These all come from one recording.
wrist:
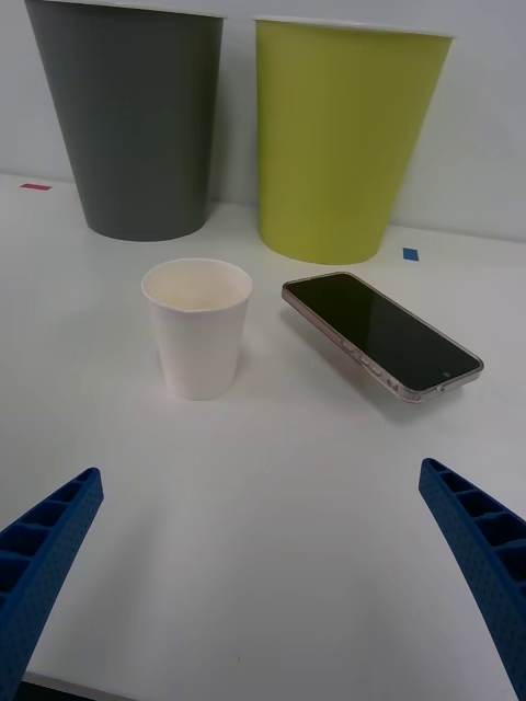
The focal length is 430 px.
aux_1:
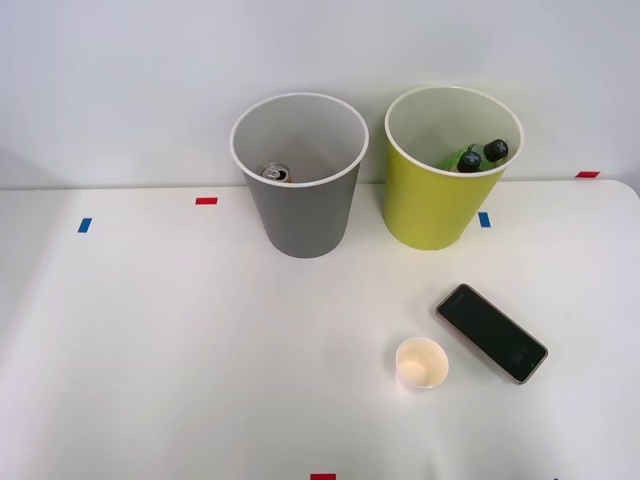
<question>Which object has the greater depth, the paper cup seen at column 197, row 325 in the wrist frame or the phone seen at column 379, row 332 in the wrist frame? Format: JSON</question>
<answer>{"answer": "phone"}</answer>
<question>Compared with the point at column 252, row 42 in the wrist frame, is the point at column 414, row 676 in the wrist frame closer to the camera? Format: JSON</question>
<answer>{"answer": true}</answer>
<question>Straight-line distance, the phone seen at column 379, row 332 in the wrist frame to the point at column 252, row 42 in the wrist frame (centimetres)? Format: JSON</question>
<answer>{"answer_cm": 43.4}</answer>
